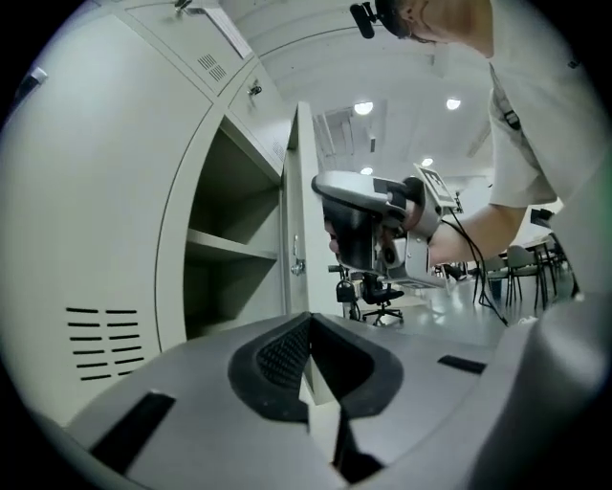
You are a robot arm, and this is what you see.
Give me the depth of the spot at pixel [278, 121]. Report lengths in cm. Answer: Its depth is about 42.9 cm.
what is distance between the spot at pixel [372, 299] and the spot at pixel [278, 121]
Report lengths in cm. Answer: Roughly 229.4 cm in a straight line.
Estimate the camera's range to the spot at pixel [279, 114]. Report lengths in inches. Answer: Its depth is about 17.5 in.
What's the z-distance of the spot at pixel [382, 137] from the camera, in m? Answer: It's about 3.866 m away.
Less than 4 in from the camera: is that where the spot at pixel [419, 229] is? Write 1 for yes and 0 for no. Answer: 0
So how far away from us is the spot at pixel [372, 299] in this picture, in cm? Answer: 200.3 cm or so.
